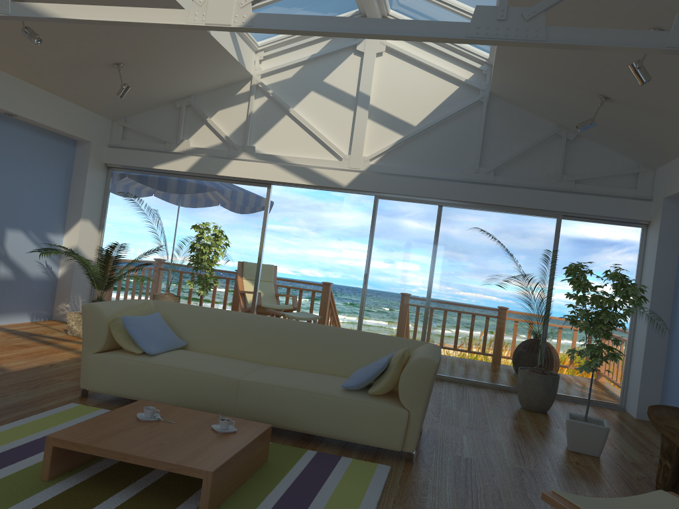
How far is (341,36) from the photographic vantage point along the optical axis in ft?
9.32

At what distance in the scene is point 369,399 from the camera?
3.59 m

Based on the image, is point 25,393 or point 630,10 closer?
point 630,10

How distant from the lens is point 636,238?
6.26 m

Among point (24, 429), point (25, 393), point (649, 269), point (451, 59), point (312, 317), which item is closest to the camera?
point (24, 429)

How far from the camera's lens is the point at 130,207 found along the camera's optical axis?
24.5ft

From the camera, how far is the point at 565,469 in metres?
3.84

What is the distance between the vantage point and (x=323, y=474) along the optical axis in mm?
3139

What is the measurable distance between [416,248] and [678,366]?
9.20 feet

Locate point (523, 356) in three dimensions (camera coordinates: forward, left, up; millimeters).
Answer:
(6389, -1999, -1106)

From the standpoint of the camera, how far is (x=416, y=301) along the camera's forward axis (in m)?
6.64

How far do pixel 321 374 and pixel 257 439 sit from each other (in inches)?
45.0

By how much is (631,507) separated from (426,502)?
3.56 feet

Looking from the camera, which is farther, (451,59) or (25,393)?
(451,59)

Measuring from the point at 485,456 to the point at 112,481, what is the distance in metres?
2.35

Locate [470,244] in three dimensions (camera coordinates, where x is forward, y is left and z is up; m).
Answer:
(6.55, -1.46, 0.11)

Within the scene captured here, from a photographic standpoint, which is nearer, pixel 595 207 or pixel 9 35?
pixel 9 35

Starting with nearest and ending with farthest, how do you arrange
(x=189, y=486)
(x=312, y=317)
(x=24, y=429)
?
(x=189, y=486)
(x=24, y=429)
(x=312, y=317)

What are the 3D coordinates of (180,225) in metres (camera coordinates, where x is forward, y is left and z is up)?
(7.31, 1.97, 0.37)

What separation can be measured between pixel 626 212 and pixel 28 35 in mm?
5843

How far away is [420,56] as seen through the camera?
6770 mm

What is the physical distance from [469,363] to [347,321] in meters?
7.04

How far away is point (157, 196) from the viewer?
291 inches
